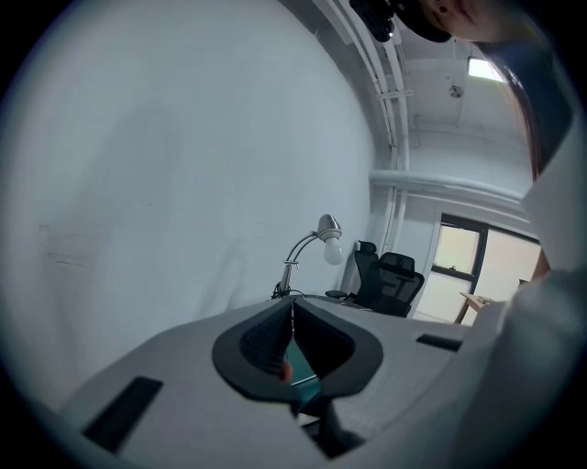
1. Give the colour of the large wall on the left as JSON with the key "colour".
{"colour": "white"}
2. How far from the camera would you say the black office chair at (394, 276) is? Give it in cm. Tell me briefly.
Looks like 110.4 cm.
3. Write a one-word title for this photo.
Workspace
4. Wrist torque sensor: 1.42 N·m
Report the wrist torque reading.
1.42 N·m
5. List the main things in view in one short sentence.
A desk lamp, office chairs, a table, a window, overhead pipes, a ceiling light and part of a person are in view.
